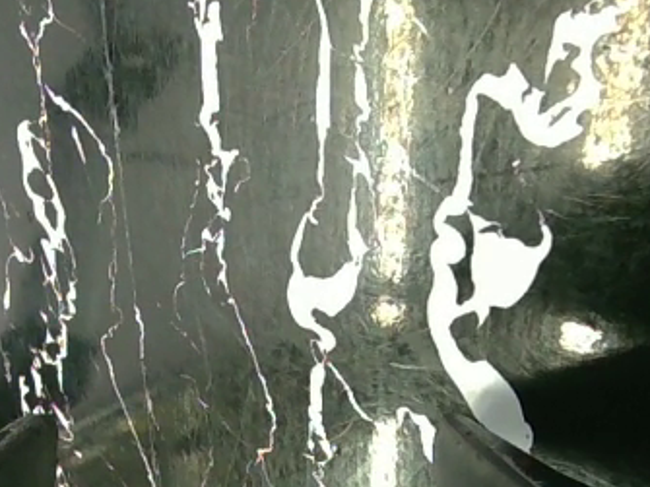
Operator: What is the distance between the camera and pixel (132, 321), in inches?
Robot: 9.3 in.
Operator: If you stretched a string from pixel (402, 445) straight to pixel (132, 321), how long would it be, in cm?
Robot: 10.6 cm.
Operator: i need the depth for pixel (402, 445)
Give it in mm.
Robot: 167 mm.
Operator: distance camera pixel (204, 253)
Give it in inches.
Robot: 7.8 in.
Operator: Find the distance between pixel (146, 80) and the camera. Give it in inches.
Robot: 7.7 in.
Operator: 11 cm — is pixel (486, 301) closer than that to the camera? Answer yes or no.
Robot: No.
